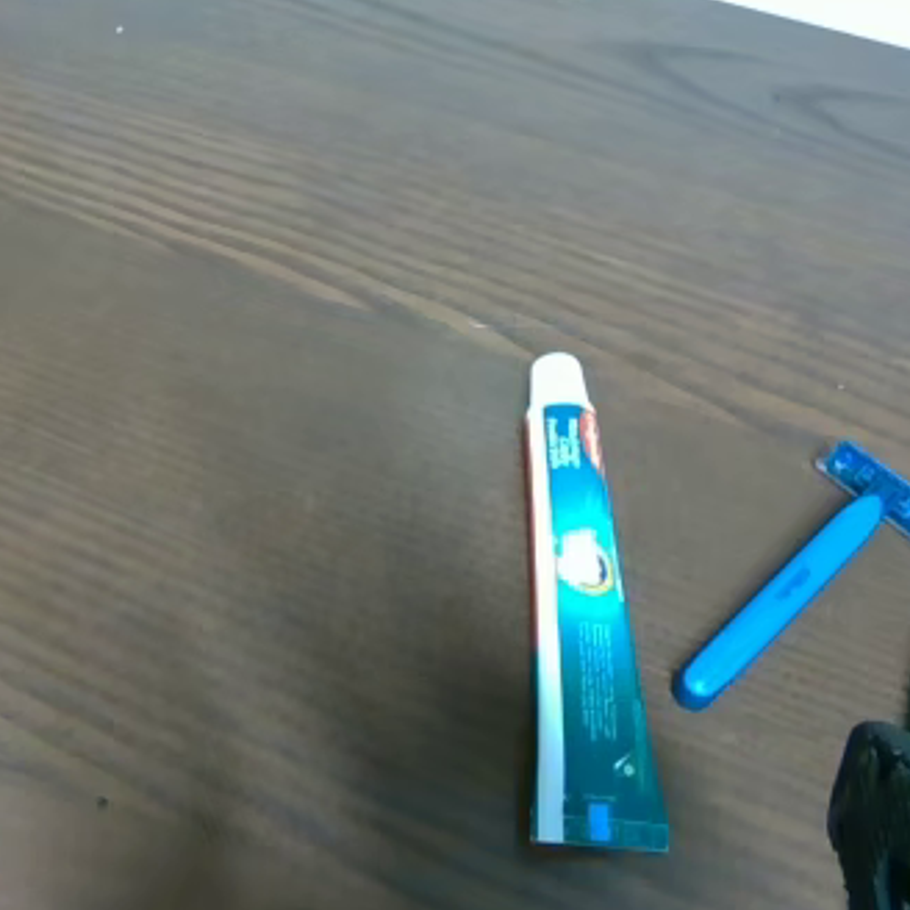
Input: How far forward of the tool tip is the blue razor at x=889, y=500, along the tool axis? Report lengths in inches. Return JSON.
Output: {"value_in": 6.9}
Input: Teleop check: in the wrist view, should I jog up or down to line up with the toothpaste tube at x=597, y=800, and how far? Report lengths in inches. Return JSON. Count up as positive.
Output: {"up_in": -3.6}
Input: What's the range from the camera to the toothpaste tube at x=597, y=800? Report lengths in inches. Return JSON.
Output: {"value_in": 8.2}
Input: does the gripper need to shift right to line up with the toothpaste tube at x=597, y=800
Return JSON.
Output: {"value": true}
